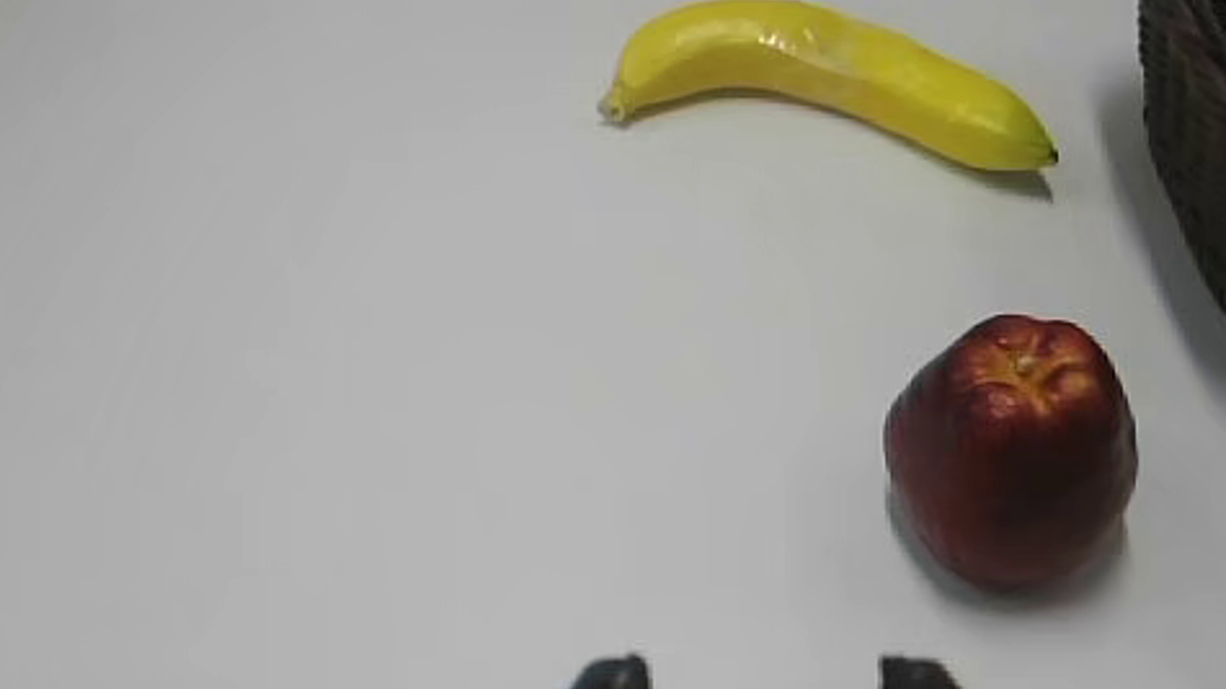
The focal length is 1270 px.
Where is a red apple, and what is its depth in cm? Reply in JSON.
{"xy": [1010, 447], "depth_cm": 33.3}
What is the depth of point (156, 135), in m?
0.53
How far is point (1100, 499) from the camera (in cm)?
34.3
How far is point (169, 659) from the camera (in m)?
0.38
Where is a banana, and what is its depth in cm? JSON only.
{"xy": [829, 73], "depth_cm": 50.7}
